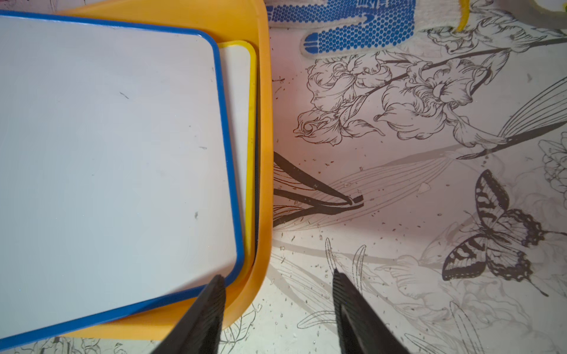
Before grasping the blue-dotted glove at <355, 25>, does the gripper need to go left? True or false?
False.
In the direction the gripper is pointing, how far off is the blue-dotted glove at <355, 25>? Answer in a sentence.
Measured along the approach axis, the fingertips are short of the blue-dotted glove at <355, 25> by 18.4cm.
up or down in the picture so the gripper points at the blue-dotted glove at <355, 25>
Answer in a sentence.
For the fingers to point right at the blue-dotted glove at <355, 25>, the wrist-cam view says move up.
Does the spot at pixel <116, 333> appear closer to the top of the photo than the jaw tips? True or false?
False.
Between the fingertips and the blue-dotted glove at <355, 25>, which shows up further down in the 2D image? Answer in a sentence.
In the 2D image, the fingertips appear further down.
